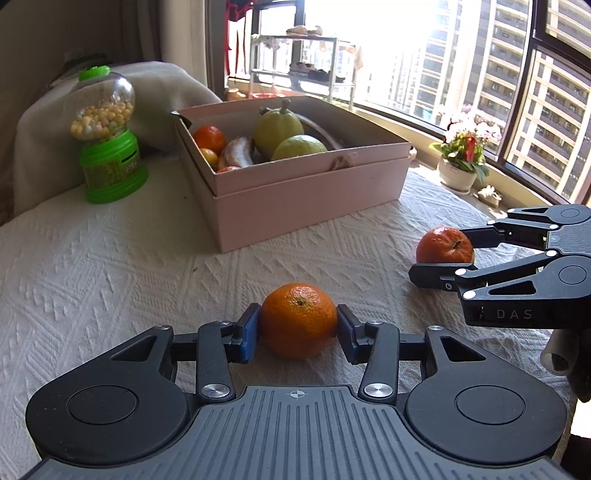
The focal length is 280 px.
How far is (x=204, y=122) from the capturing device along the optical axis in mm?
306

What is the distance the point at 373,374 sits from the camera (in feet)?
0.223

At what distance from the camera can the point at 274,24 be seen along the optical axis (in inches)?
86.71

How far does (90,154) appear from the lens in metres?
0.221

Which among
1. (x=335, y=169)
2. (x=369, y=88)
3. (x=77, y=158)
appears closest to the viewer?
(x=335, y=169)

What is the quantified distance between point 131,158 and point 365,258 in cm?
26.2

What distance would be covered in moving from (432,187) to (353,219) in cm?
15.0

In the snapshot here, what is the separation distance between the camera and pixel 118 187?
25.3cm

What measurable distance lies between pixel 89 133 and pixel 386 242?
0.308 metres

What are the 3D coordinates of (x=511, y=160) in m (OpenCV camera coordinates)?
(1.519, -0.591, 1.450)

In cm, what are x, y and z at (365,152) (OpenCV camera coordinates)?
(5.8, -7.7, 22.0)

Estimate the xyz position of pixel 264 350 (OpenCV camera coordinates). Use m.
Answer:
(-0.019, 0.062, 0.152)

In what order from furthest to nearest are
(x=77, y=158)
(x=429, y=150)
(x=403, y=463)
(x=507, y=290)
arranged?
(x=429, y=150) → (x=77, y=158) → (x=507, y=290) → (x=403, y=463)

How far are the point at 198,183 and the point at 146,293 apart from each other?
0.314 feet

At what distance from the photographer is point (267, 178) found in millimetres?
187

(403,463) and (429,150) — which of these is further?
(429,150)

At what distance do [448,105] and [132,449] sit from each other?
90.64 inches

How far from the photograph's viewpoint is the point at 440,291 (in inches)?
7.60

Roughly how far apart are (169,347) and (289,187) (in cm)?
14.6

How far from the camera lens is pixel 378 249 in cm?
22.5

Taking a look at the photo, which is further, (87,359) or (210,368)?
(87,359)

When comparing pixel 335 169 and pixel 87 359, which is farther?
pixel 335 169

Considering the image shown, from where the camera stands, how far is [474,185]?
1.494 m
